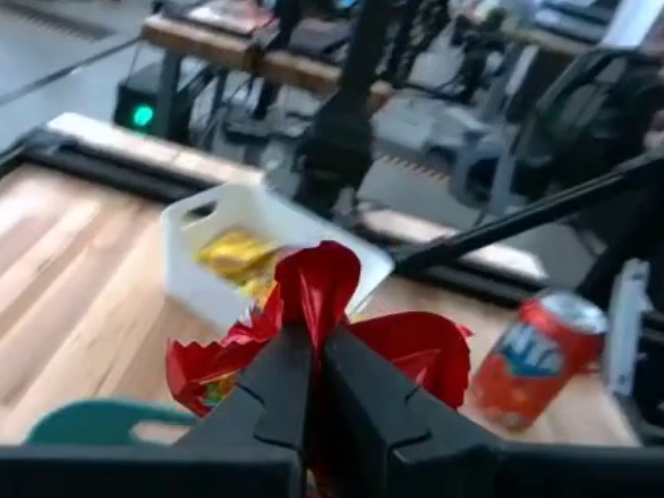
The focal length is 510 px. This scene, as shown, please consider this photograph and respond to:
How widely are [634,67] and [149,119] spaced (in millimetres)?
1774

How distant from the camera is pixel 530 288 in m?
0.708

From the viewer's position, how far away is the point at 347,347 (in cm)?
9.1

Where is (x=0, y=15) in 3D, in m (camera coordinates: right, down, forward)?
(-2.761, -1.962, 3.978)

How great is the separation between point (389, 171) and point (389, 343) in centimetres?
323.2

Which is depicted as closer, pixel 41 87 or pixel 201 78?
pixel 201 78

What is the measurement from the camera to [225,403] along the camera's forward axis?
0.221ft

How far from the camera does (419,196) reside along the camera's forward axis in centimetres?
308.2

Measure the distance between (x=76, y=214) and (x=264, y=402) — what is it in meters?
0.557

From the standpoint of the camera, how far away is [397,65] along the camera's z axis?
1745 mm

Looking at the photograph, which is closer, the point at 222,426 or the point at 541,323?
the point at 222,426

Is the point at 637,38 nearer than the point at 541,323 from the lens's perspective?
No

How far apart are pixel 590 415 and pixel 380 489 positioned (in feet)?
1.834

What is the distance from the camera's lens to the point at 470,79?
1.632m

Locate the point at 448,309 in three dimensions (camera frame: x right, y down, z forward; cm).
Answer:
(13.5, 7.2, 62.7)

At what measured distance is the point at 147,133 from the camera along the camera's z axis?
207.8 centimetres

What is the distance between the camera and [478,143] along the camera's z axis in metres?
2.197
